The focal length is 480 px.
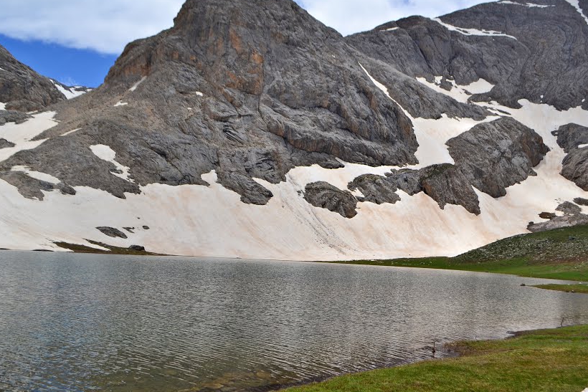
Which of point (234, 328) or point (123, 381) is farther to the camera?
point (234, 328)

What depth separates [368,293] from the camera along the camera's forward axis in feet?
174

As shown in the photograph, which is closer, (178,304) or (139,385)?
(139,385)

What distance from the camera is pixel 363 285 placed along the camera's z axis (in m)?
61.4

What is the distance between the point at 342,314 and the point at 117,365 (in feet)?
65.4

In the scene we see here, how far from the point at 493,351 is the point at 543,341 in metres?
4.78

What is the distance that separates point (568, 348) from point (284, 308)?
843 inches

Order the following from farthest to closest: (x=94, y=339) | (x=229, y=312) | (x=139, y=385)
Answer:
1. (x=229, y=312)
2. (x=94, y=339)
3. (x=139, y=385)

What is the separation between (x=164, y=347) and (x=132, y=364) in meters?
3.29

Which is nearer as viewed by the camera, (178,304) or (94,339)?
(94,339)

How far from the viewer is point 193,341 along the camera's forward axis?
27175mm

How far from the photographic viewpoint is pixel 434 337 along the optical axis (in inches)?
1259

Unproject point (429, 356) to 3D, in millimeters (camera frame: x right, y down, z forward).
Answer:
(7548, 8990, 26231)

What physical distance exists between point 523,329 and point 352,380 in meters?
22.7

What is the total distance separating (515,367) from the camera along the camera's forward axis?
20738mm

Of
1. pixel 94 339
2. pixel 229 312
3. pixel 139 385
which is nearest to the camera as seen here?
pixel 139 385

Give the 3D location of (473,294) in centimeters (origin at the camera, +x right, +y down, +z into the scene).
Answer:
(2193, 1204, 5736)

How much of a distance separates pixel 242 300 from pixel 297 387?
23593 millimetres

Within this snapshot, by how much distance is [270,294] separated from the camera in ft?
157

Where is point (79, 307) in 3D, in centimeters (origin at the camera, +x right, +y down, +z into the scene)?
(-1546, 808, 3522)

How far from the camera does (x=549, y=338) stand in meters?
30.0

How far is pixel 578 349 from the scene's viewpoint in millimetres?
24065

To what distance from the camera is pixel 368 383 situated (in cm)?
1894
